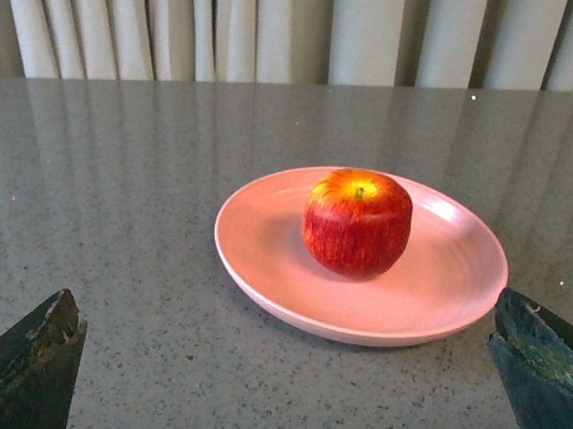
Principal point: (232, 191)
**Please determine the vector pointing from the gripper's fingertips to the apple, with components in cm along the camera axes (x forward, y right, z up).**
20.0, 6.6, 0.7

